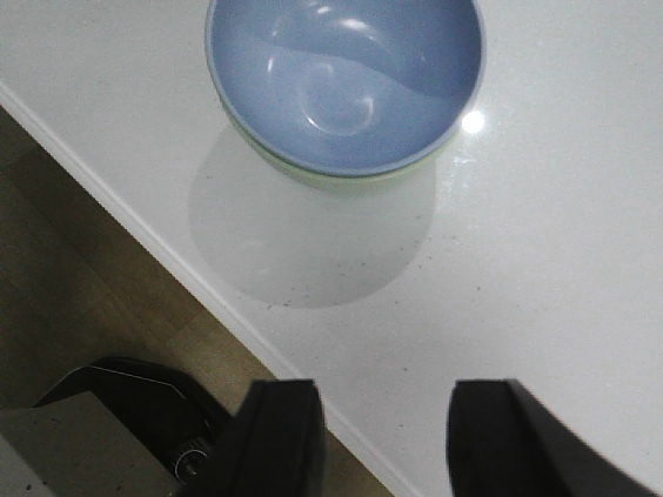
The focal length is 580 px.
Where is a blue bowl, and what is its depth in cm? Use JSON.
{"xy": [346, 87], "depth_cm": 34.1}
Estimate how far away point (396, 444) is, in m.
0.299
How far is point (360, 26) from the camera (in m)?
0.338
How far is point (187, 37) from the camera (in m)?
0.364
